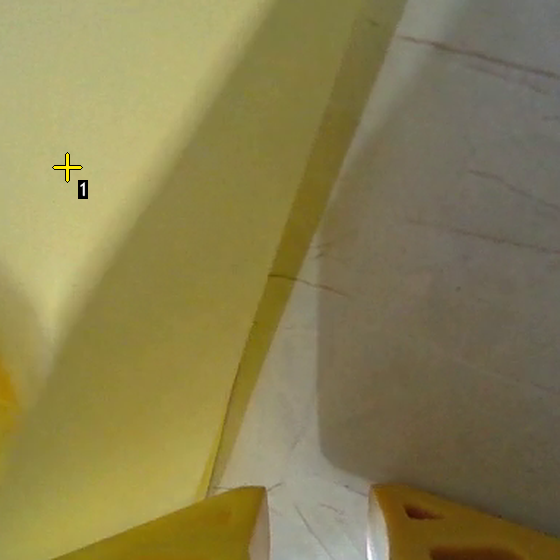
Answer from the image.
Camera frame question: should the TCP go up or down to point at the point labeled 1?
up

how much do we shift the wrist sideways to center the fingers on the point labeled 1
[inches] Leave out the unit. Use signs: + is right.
-2

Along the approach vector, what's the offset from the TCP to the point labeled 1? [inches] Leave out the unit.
2

